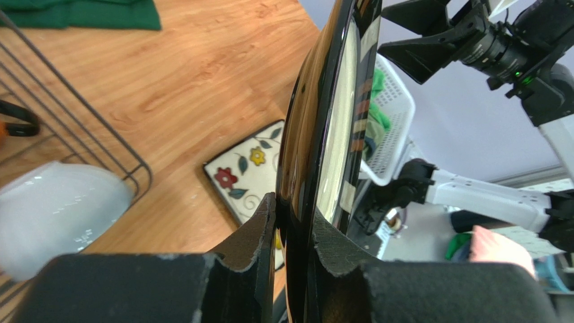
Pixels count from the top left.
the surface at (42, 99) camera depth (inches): 14
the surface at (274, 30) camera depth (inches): 27
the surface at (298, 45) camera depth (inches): 28
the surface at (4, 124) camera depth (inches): 11
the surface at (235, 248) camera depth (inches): 3
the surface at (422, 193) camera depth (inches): 23
